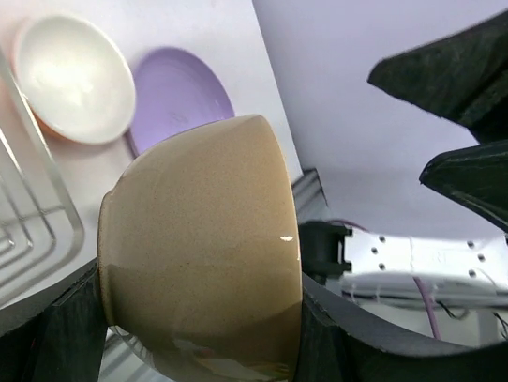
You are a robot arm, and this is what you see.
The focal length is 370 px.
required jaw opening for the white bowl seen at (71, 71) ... 3.9 inches
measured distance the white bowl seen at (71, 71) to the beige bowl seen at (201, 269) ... 13.6 inches
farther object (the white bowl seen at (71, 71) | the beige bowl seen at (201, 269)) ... the white bowl
